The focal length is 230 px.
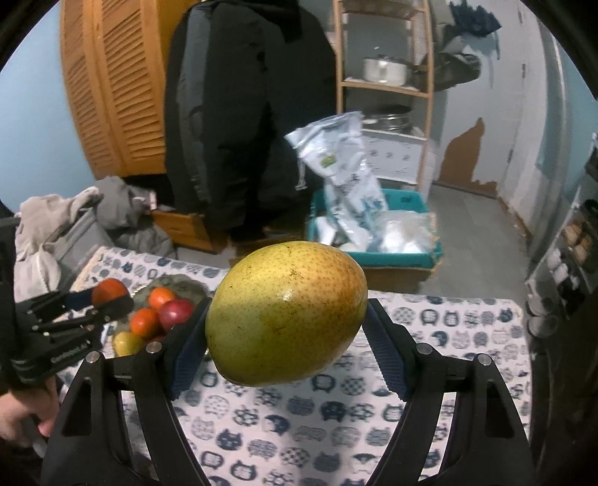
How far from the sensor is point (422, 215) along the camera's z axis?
47.1 cm

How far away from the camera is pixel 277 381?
0.085m

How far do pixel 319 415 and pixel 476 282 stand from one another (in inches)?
38.71

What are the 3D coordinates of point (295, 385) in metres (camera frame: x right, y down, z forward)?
(0.011, 0.225, 0.311)

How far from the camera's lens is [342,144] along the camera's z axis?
0.545 metres

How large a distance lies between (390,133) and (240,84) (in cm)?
44.3

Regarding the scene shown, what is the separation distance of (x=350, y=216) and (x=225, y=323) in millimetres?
543

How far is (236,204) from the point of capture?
0.641 metres

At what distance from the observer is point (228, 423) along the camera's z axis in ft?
0.814

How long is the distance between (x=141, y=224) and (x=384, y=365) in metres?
1.115

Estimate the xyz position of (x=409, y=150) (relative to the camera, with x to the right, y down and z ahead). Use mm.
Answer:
(374, -285, 609)

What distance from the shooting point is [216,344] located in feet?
0.275

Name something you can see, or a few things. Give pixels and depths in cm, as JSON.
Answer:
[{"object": "cat-print tablecloth", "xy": [336, 422], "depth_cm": 26.3}, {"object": "yellow fruit", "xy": [126, 342], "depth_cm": 30.2}, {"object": "red fruit", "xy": [175, 312], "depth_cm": 34.4}, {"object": "plate", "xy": [179, 286], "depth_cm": 46.0}, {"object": "large yellow-green mango", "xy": [285, 317], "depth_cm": 8.0}]

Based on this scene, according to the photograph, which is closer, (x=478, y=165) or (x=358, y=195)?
(x=358, y=195)

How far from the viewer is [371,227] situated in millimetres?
567

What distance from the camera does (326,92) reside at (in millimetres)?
596

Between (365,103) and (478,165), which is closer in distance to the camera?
(365,103)

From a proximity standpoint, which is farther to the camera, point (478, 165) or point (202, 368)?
point (478, 165)
